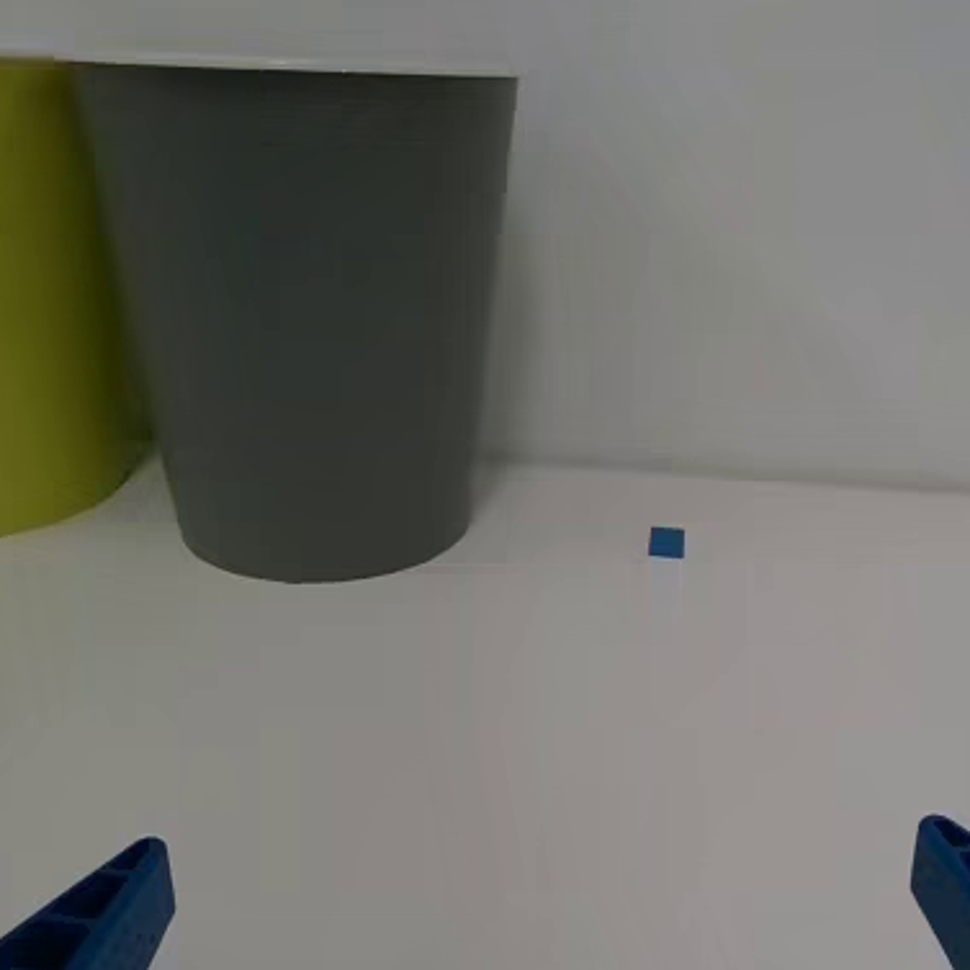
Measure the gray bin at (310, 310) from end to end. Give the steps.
Real size ≈ 22.4 cm
Edges: (279, 577), (297, 73)
Size in pixels = sqrt((297 - 279)^2 + (577 - 73)^2) = 504 px
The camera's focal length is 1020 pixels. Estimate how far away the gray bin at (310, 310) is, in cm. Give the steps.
Distance = focal length * real size / size in pixels = 1020 * 22.4 / 504 = 45.3 cm
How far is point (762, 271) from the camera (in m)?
0.588
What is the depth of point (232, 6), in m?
0.540
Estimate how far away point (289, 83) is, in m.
0.370
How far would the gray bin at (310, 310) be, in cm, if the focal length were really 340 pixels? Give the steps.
Distance = focal length * real size / size in pixels = 340 * 22.4 / 504 = 15.1 cm
